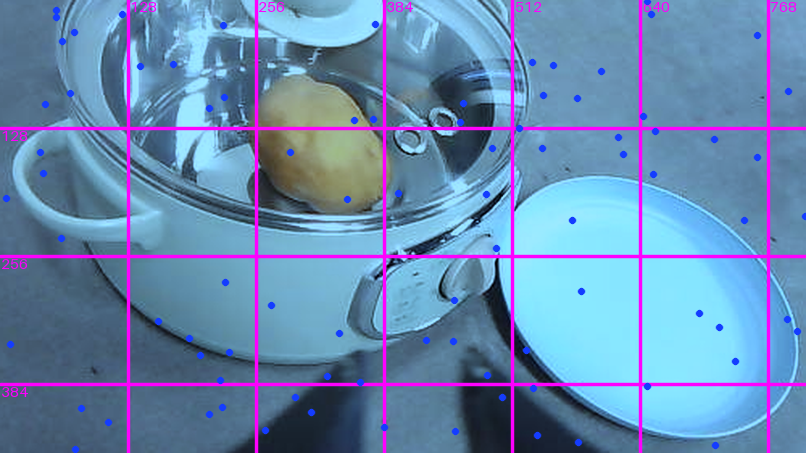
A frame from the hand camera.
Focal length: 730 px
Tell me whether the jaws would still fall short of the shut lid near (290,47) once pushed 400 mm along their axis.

No.

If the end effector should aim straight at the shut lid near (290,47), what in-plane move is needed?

Left: 61 mm, then up: 28 mm.

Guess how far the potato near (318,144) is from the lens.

Approximately 390 mm.

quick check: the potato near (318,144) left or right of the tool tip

Left.

